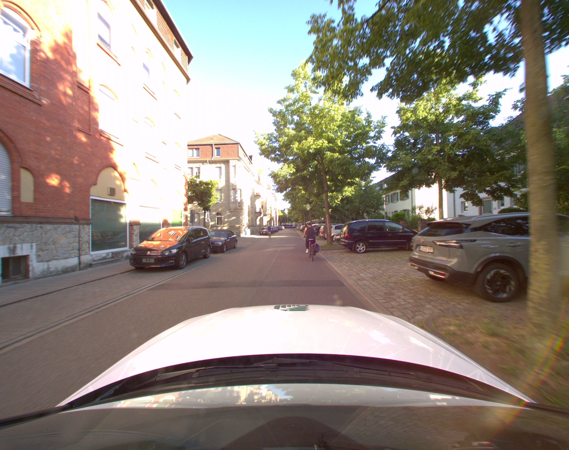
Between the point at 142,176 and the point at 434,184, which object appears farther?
the point at 434,184

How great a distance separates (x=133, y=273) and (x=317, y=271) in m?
6.41

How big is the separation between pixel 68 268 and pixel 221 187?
88.9ft

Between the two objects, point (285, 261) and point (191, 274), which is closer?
point (191, 274)

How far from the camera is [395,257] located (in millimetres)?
9358

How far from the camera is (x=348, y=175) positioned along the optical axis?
1277 centimetres

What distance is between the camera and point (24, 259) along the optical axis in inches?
244

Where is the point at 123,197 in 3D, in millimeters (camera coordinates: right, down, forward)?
(-7931, -1263, 10249)

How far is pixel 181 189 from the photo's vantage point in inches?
610

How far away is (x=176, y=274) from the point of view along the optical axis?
285 inches

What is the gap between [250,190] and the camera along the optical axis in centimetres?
4047

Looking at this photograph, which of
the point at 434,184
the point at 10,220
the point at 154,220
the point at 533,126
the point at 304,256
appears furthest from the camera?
the point at 154,220

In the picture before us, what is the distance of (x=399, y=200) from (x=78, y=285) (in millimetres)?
34306

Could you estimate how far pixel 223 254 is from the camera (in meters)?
12.7

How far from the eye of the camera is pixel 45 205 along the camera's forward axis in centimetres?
668

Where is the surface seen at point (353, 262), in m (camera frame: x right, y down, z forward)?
(2.57, 1.53, 8.44)

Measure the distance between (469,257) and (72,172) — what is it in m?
11.8

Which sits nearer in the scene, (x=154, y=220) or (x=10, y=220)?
(x=10, y=220)

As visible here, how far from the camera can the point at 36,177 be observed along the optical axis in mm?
6495

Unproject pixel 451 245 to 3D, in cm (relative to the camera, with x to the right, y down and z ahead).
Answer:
(318, 42, 416)

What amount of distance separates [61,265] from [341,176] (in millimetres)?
13937

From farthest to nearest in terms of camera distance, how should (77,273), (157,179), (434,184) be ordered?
(434,184), (157,179), (77,273)

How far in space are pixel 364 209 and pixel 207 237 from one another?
17.0 meters
